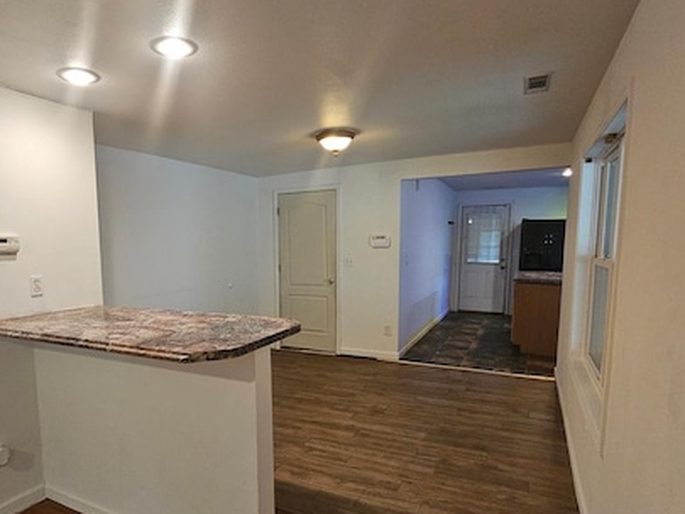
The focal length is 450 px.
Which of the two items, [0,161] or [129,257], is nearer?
[0,161]

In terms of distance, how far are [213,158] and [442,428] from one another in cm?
313

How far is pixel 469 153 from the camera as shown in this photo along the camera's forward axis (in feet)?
15.5

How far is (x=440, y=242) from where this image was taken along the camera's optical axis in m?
7.60

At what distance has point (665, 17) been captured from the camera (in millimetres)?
1498

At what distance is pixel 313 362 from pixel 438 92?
3331mm

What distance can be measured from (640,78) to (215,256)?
13.1ft

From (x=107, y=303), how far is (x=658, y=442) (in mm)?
3591

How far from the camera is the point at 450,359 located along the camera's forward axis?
5367mm

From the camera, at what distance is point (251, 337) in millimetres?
1610

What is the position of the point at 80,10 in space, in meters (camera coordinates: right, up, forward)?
(-0.93, 0.86, 1.51)

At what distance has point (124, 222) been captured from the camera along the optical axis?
366 cm

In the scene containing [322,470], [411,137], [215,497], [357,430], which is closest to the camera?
[215,497]

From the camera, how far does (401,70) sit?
90.8 inches

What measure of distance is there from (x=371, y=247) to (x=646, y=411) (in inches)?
154

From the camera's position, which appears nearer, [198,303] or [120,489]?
[120,489]

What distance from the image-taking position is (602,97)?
260cm

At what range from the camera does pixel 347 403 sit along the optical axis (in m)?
3.80

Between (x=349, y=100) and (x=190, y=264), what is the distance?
256cm

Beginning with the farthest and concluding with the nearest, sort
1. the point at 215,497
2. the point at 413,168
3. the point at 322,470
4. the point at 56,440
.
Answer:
the point at 413,168
the point at 322,470
the point at 56,440
the point at 215,497

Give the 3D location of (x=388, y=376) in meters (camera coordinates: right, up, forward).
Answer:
(0.43, -1.23, 4.60)

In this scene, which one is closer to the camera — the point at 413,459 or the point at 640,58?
the point at 640,58

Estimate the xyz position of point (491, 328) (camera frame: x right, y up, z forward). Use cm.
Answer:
(219, -114, 720)
